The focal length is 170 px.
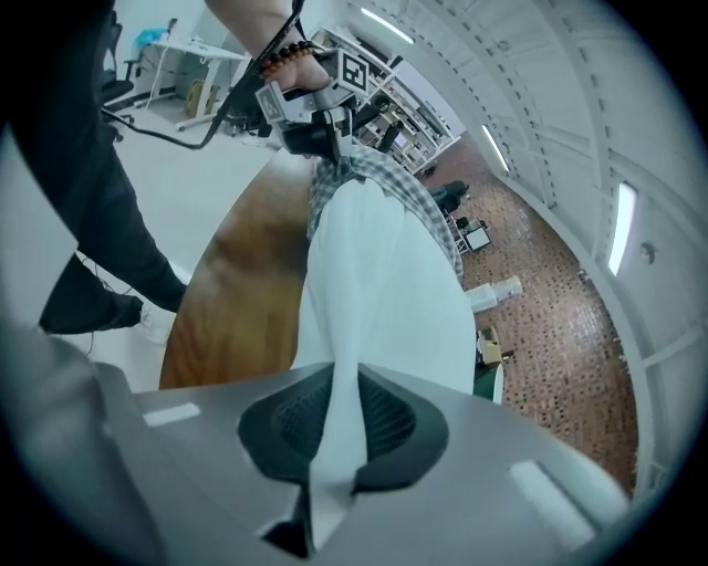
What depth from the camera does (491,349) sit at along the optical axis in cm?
187.2

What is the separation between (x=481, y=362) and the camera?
187.3 cm

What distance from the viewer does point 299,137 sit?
9.28 inches

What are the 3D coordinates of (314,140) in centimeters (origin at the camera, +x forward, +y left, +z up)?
(24.2, 6.8, 24.3)

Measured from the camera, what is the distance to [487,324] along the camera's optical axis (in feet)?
7.83

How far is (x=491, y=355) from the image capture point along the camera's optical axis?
183.0cm

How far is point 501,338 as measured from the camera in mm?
2087

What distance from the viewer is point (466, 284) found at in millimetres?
3077

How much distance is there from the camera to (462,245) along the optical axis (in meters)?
3.34

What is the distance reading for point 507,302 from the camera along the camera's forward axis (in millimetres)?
2271
